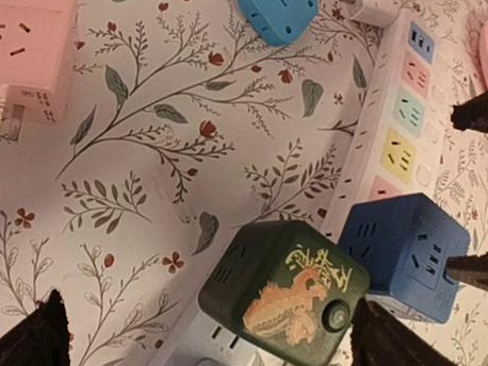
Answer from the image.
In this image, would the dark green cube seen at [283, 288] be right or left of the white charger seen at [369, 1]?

left

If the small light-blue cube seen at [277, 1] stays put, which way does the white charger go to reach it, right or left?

left

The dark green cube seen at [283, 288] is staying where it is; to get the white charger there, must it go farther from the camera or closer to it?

closer

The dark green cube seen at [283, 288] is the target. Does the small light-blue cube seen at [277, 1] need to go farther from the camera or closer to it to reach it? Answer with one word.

closer

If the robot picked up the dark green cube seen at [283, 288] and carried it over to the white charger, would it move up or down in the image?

up

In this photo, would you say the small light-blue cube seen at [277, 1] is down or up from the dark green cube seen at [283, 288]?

up

